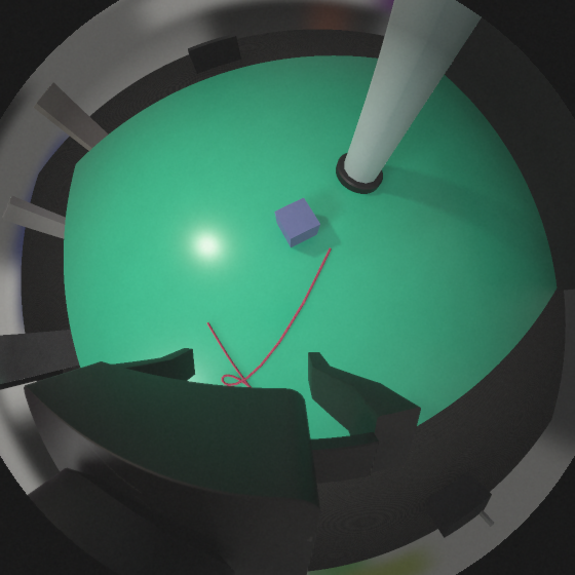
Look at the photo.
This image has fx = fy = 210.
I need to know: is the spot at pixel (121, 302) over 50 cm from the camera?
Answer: no
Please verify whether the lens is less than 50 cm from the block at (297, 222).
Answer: yes
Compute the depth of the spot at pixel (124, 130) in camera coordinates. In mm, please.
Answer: Approximately 374 mm.
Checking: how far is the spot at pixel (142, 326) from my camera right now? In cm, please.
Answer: 33 cm from the camera.
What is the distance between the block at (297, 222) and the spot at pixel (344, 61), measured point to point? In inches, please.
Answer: I'd say 27 in.
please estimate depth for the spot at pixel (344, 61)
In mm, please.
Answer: Around 373 mm.
